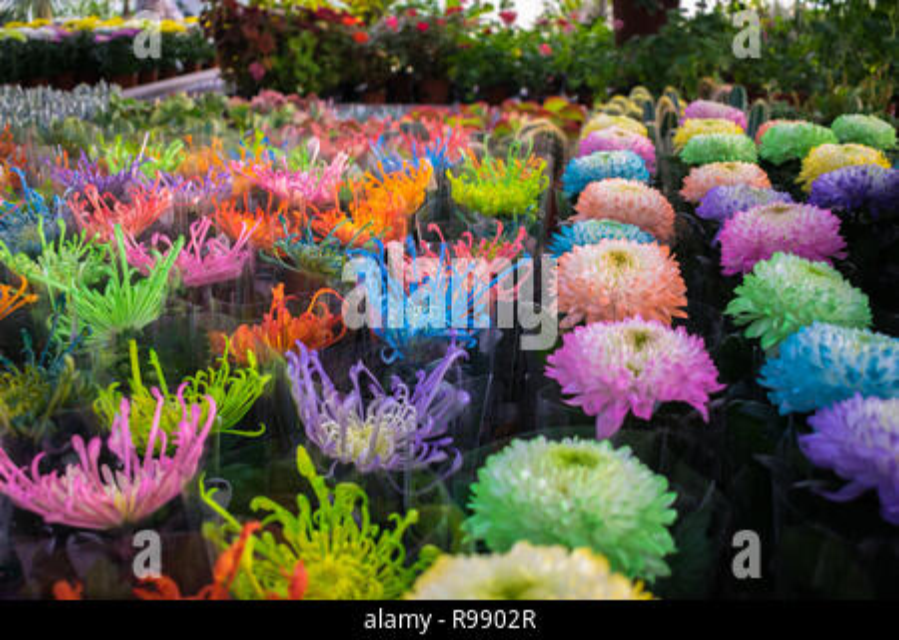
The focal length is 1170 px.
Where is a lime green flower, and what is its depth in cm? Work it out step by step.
Position in the image: (576, 503)
Edge pixels: (476, 483), (670, 523)
Apparent size = sqrt((670 - 476)**2 + (523 - 483)**2) = 198 px
Real size ~ 12.6 cm
Depth = focal length * real size / apparent size = 1170 * 12.6 / 198 = 74.5 cm
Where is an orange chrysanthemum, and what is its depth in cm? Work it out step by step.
Position in the image: (284, 329)
Edge pixels: (214, 349), (338, 315)
Apparent size = sqrt((338 - 214)**2 + (349 - 315)**2) = 129 px
Real size ~ 11.4 cm
Depth = focal length * real size / apparent size = 1170 * 11.4 / 129 = 103.4 cm
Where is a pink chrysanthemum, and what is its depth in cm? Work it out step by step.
Position in the image: (632, 371)
Edge pixels: (546, 371), (716, 371)
Apparent size = 716 - 546 = 170 px
Real size ~ 12.6 cm
Depth = focal length * real size / apparent size = 1170 * 12.6 / 170 = 86.7 cm
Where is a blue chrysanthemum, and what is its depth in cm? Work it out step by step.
Position in the image: (594, 235)
Edge pixels: (550, 241), (650, 235)
Apparent size = sqrt((650 - 550)**2 + (241 - 235)**2) = 100 px
Real size ~ 10.4 cm
Depth = focal length * real size / apparent size = 1170 * 10.4 / 100 = 121.7 cm
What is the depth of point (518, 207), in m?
1.42
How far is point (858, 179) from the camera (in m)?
1.26
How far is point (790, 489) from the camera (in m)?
0.80
